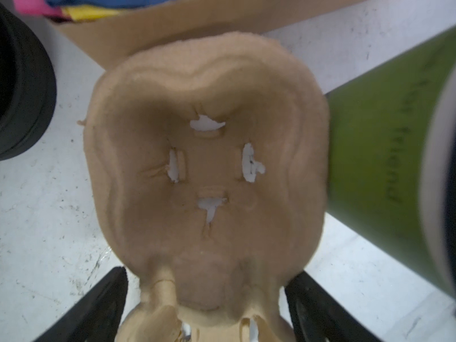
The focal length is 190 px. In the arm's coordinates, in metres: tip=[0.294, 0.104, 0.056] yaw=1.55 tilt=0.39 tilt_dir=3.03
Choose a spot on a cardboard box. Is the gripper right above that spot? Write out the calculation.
Cardboard box: pixel (111, 38)
Going straight down, the gripper lands at: (203, 237)
Gap right in the picture ≈ -0.040 m
Gap up in the picture ≈ 0.102 m
Picture right, in the arm's axes = (cos(yaw), sin(yaw)) = (cos(1.55), sin(1.55)) = (0.021, 1.000)
Picture up, in the arm's axes = (-sin(yaw), cos(yaw)) = (-1.000, 0.021)
Move = gap right · picture right + gap up · picture up = -0.040 · (0.021, 1.000) + 0.102 · (-1.000, 0.021) = (-0.103, -0.038) m
New position = tip + move = (0.294, 0.104) + (-0.103, -0.038) = (0.191, 0.066) m
Distance to move = √((-0.103)² + (-0.038)²) = 0.110 m
Lined up (within 0.02 m)? 0.110 ≥ 0.02, so no
